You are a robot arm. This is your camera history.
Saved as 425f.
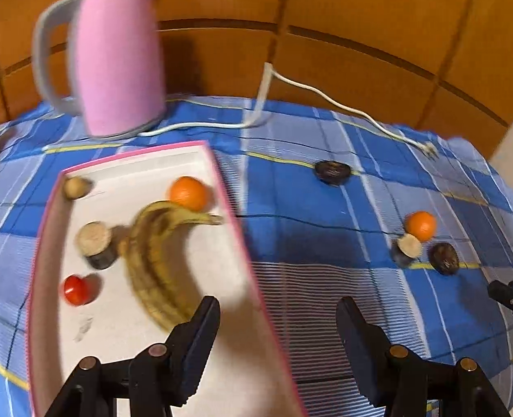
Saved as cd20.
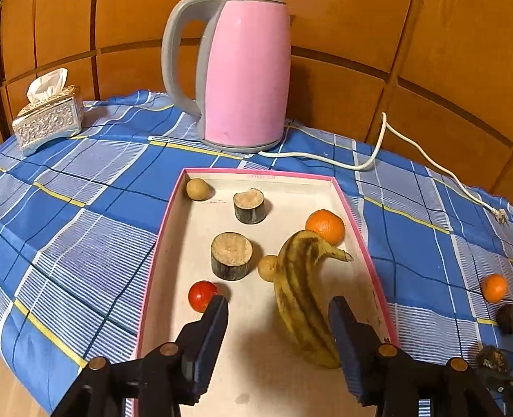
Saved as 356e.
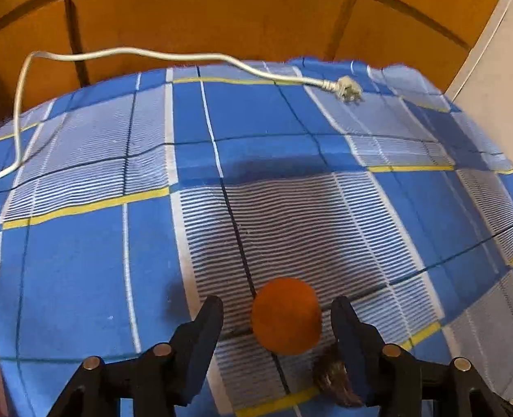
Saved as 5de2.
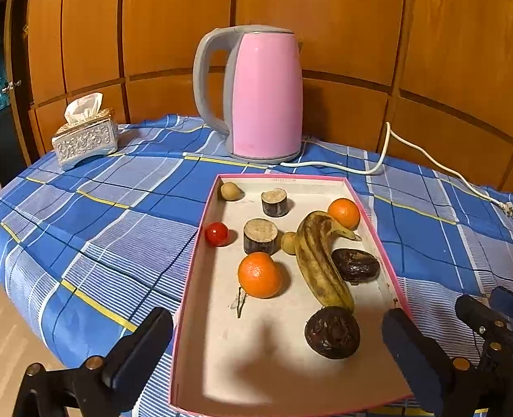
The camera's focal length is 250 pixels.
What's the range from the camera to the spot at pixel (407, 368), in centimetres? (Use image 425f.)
5.6 cm.
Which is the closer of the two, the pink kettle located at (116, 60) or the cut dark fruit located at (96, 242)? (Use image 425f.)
The cut dark fruit.
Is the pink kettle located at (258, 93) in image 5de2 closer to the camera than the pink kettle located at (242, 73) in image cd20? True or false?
False.
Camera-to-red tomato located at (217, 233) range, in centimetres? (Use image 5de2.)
26.8 cm.
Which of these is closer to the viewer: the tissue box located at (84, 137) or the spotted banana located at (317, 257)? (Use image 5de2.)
The spotted banana.
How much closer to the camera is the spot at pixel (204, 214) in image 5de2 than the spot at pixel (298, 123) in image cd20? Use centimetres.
23.5 cm.
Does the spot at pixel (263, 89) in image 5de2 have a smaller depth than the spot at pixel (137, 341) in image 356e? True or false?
False.
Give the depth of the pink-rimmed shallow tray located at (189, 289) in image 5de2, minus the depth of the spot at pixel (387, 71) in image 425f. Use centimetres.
-23.5 cm.
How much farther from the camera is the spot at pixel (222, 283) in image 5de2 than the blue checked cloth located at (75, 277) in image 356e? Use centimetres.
10.5 cm.
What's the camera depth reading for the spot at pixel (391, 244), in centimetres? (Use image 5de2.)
28.1 cm.
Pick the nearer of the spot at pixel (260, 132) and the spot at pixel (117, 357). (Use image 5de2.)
The spot at pixel (117, 357).
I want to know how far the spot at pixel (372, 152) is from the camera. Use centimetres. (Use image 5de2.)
55.7 cm.
